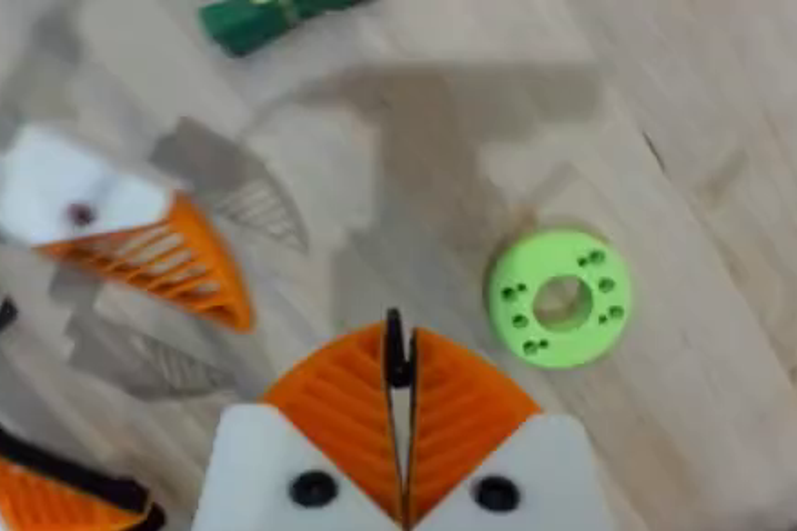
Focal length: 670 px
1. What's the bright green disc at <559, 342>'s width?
8.8 centimeters
